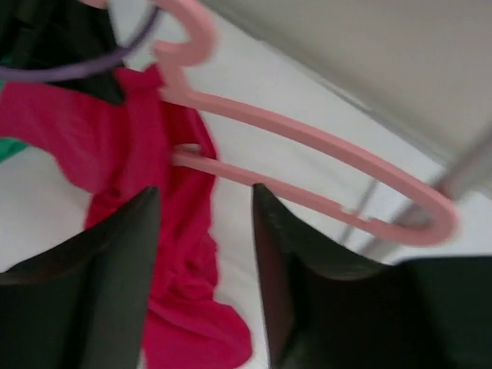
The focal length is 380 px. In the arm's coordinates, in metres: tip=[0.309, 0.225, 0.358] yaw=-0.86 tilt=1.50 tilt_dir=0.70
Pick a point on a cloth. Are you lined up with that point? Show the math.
Cloth: pixel (113, 150)
Where the gripper would land if lowered straight down: (185, 327)
Error right in the image ≈ -0.076 m
Error up in the image ≈ 0.128 m
Image right, in the arm's axes = (cos(yaw), sin(yaw)) = (cos(-0.86), sin(-0.86)) = (0.652, -0.758)
Image up, in the arm's axes = (-sin(yaw), cos(yaw)) = (0.758, 0.652)
Move = error right × image right + error up × image up = -0.076 × (0.652, -0.758) + 0.128 × (0.758, 0.652) = (0.047, 0.141) m
New position = tip + move = (0.309, 0.225) + (0.047, 0.141) = (0.356, 0.366) m
Distance to move = √(0.047² + 0.141²) = 0.149 m
Lined up (within 0.02 m)? 0.149 ≥ 0.02, so no
